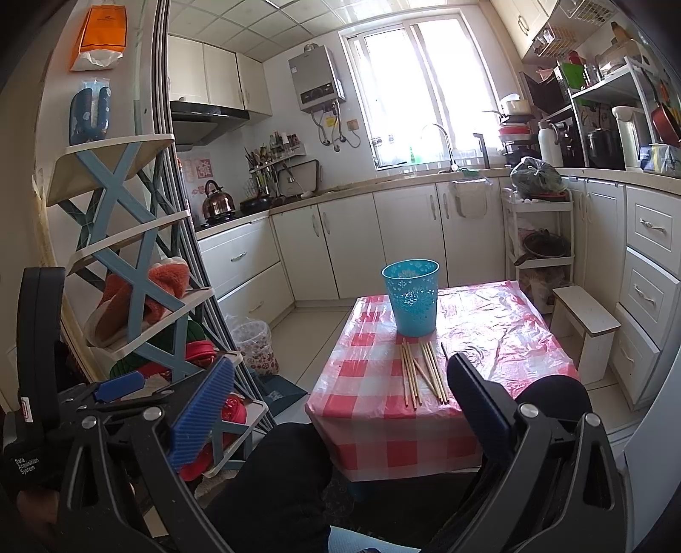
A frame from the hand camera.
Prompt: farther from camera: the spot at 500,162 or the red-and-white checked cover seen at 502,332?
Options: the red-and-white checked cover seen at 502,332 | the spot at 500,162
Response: the spot at 500,162

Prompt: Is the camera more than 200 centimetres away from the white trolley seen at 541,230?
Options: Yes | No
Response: No

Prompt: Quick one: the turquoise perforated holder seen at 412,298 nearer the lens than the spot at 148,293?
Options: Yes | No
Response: No

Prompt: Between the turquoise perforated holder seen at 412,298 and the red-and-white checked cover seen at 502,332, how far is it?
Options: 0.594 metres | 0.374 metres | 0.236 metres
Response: 0.236 metres

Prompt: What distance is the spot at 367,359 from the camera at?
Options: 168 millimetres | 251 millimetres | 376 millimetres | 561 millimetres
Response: 561 millimetres

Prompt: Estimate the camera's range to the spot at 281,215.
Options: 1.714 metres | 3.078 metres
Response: 1.714 metres

